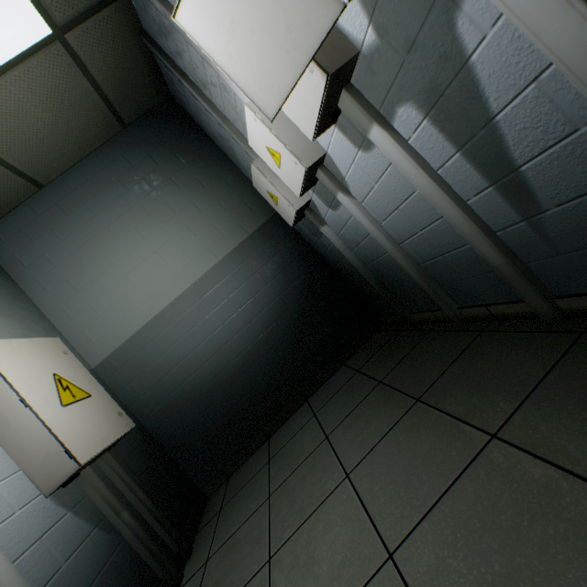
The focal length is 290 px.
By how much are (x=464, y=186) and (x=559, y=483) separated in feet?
3.15

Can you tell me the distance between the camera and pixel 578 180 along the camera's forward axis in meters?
0.82

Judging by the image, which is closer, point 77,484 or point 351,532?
point 351,532

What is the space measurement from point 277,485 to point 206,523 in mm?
856

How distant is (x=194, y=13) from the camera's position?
38.7 inches

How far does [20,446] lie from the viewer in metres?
1.56

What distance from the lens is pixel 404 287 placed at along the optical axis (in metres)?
2.09

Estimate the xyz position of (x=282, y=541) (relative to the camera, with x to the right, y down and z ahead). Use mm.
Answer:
(-49, 1149, 1359)

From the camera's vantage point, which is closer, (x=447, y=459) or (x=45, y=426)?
(x=447, y=459)

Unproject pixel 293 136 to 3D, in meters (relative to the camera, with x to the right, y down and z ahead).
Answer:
(0.00, -0.88, 1.64)

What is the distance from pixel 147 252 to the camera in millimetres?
2922

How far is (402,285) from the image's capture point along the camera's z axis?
6.91 ft

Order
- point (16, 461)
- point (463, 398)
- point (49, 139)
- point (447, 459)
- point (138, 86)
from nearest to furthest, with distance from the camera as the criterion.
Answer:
point (447, 459) → point (463, 398) → point (16, 461) → point (49, 139) → point (138, 86)

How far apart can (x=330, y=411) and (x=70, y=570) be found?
1.62 m

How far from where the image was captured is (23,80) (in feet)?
6.97

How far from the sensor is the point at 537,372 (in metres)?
1.05

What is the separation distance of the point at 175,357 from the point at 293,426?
129cm

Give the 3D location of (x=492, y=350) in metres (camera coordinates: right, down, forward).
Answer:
(0.91, 0.26, 1.34)

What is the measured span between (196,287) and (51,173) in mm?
1762

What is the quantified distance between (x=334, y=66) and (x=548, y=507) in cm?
143

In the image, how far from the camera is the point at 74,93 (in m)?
2.43

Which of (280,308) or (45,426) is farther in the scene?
(280,308)

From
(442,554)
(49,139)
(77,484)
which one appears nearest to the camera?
(442,554)
